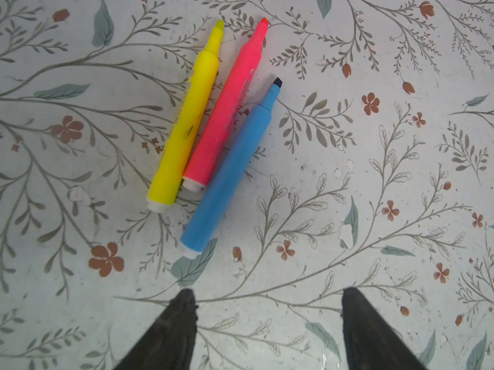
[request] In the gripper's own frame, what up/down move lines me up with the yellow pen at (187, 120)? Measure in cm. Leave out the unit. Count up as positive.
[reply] 3.9
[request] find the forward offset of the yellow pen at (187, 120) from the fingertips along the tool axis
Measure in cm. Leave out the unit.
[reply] 8.6
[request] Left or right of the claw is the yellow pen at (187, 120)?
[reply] left
